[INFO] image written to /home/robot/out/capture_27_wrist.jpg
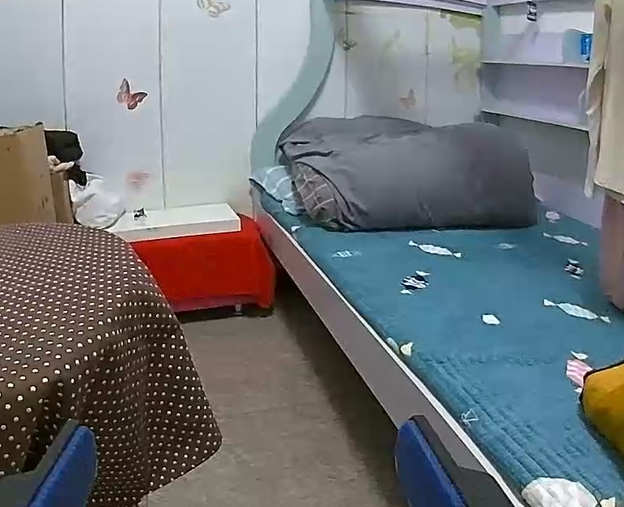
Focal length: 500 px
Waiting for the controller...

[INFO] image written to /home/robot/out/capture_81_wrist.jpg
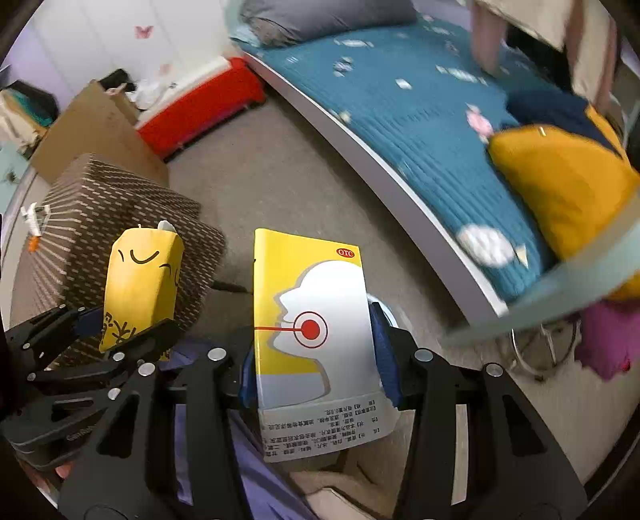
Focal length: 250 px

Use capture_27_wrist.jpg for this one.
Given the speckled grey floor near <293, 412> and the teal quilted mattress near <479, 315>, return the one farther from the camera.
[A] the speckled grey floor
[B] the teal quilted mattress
A
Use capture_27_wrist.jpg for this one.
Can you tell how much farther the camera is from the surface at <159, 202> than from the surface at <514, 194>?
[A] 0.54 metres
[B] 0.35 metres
B
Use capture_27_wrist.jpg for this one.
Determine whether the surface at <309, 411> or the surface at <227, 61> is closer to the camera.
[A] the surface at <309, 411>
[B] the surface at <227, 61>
A
